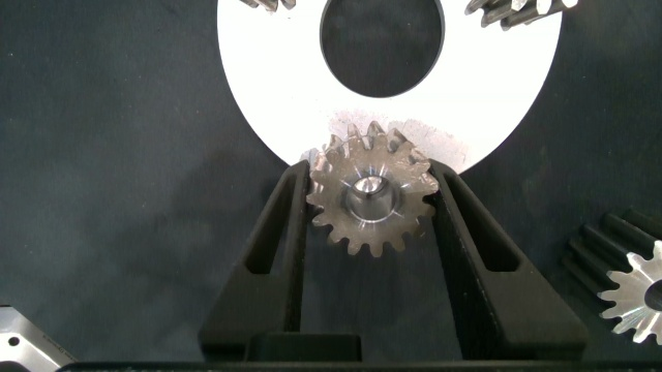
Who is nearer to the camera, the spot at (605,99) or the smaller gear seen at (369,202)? the smaller gear seen at (369,202)
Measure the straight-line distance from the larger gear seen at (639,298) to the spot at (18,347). 42.2 centimetres
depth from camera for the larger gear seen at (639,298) 13.3 centimetres
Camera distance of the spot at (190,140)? 16.4 centimetres
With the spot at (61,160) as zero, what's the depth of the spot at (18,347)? 10.4 centimetres
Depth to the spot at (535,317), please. 6.6 centimetres
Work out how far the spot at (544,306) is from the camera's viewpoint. 6.8 centimetres
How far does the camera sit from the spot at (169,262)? 18.9 centimetres
